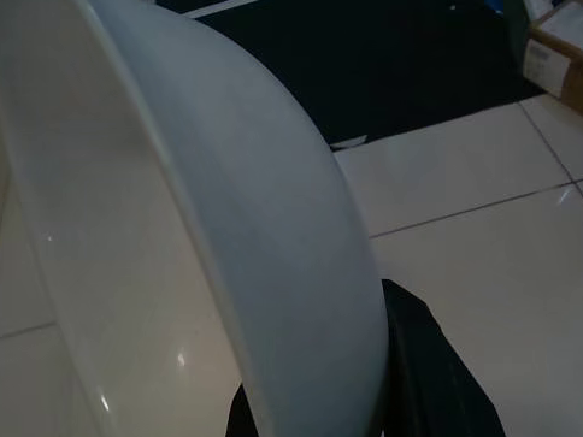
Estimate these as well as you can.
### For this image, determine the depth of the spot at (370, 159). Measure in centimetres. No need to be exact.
Roughly 102 cm

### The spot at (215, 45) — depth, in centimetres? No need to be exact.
Roughly 8 cm

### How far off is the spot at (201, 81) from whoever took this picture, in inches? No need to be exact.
Roughly 3 in

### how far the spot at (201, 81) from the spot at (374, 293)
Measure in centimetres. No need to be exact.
Roughly 4 cm

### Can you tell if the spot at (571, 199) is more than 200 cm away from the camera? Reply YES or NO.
NO

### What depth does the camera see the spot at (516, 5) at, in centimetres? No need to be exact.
Roughly 116 cm

